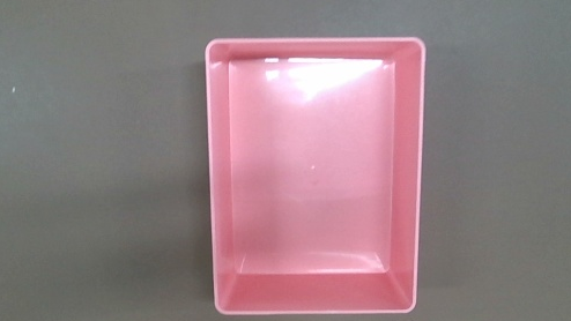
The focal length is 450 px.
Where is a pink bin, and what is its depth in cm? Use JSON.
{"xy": [316, 119], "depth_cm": 59.7}
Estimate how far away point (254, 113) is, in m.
0.597
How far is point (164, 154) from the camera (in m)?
0.605
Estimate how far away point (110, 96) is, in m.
0.593
